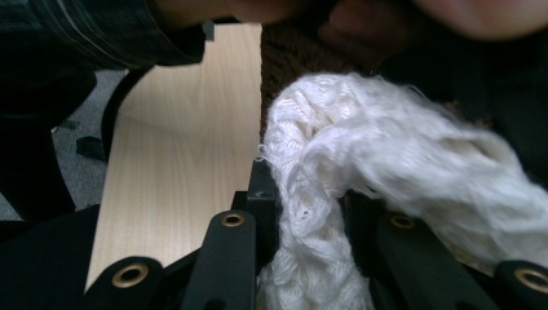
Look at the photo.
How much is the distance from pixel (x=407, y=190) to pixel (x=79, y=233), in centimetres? 27.6 cm
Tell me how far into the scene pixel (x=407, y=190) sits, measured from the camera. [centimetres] 6.5 cm
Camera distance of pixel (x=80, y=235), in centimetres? 24.2 cm
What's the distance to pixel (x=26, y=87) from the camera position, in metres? 0.171 m
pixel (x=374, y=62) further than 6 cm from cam Yes
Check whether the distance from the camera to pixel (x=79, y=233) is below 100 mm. No
